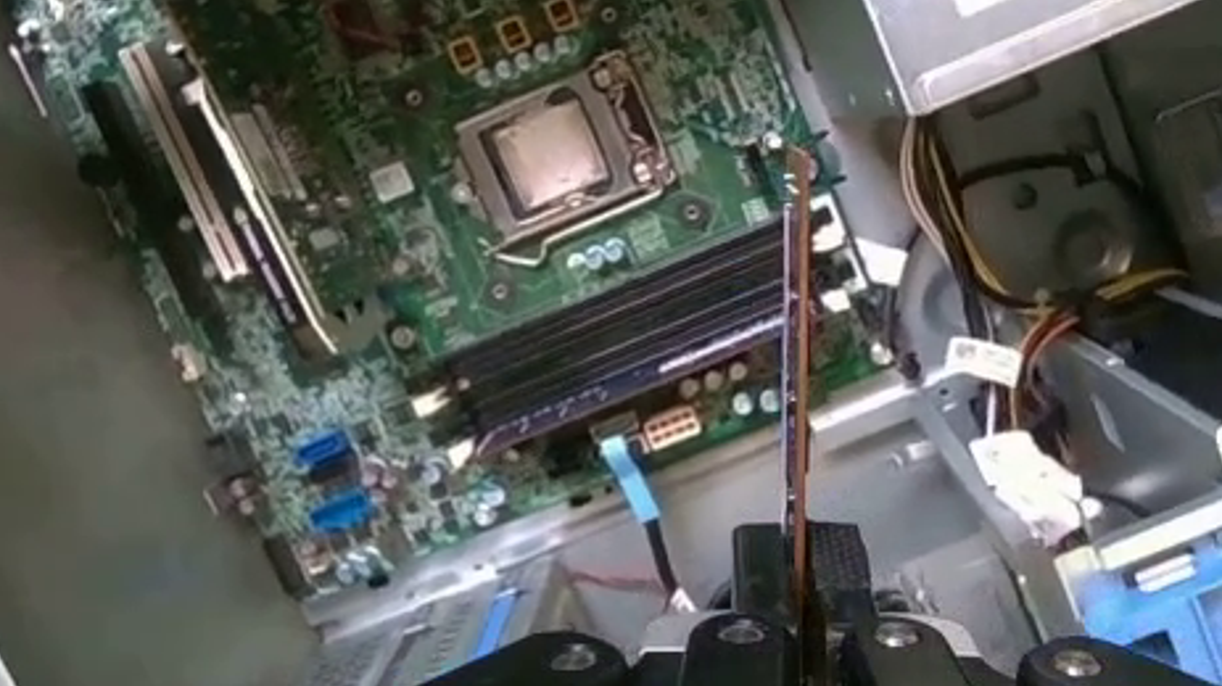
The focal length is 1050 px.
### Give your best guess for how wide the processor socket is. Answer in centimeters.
6.7

